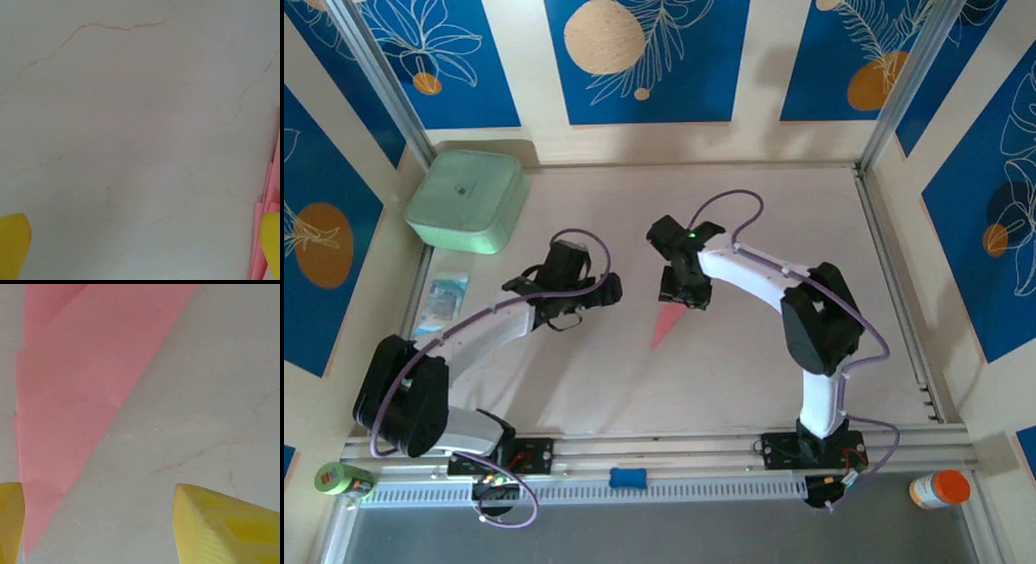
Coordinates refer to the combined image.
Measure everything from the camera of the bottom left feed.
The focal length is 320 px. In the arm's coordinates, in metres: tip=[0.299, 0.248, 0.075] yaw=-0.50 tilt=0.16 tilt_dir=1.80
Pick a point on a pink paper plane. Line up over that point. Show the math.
Pink paper plane: at (96, 328)
Spot straight below the gripper: (112, 413)
Offset right in the image ≈ -0.007 m
Offset up in the image ≈ 0.040 m
Image right, in the arm's axes = (cos(yaw), sin(yaw)) = (cos(-0.50), sin(-0.50)) = (0.878, -0.479)
Image up, in the arm's axes = (-sin(yaw), cos(yaw)) = (0.479, 0.878)
Move = offset right · image right + offset up · image up = -0.007 · (0.878, -0.479) + 0.040 · (0.479, 0.878) = (0.013, 0.038) m
Target = tip + move = (0.299, 0.248) + (0.013, 0.038) = (0.312, 0.286) m
Length of the move = √(0.013² + 0.038²) = 0.040 m
Lined up already (within 0.02 m)? 0.040 ≥ 0.02, so no
